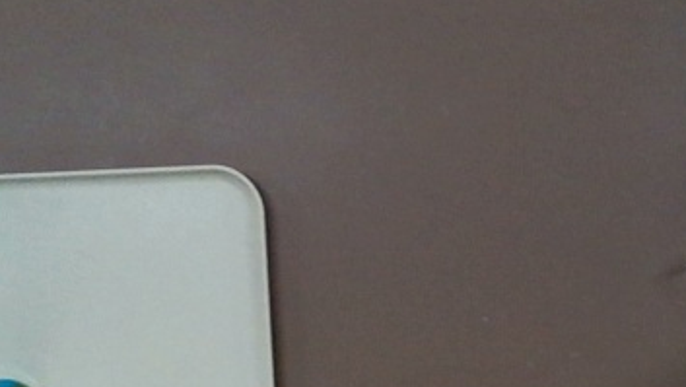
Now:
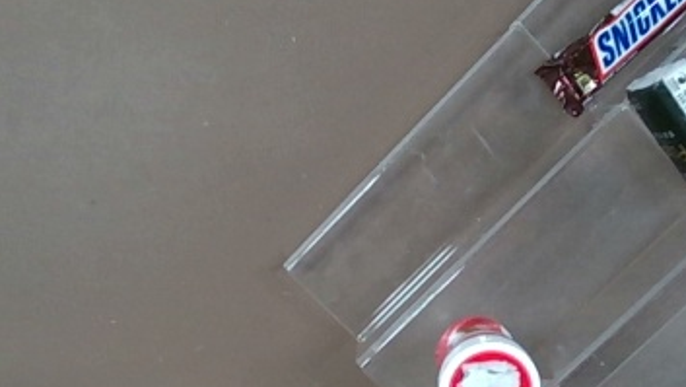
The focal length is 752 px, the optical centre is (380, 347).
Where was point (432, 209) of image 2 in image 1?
out of view
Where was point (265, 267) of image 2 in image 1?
[661, 270]
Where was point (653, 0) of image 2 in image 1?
out of view
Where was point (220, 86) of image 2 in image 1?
[643, 75]
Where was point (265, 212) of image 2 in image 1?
[671, 213]
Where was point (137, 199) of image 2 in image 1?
[534, 187]
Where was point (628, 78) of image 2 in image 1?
out of view
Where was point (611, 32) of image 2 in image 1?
out of view
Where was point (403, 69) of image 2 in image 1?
out of view
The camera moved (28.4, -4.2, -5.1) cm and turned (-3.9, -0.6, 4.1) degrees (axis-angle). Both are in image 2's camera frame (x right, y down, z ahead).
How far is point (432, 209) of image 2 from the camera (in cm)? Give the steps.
In image 1: out of view, so can't triangulate
Estimated depth ≈ 55.3 cm
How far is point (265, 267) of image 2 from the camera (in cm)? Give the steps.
In image 1: (661, 270)
Lens distortion: small
Without the rotation = (661, 270) rotated by (3.9, 0.6, -4.1) degrees = (665, 197)
Parallax in x = 665 − 265 = 400 px
Pixels from centre = 665 − 380 = 285 px
Depth = (focal length × move right − pixels from centre × move ahead) / parallax = (752 × 28.4 − 285 × (-5.1)) / 400 = (21356.8 − (-1453.5)) / 400 = 22810.3 / 400 = 57.0 cm
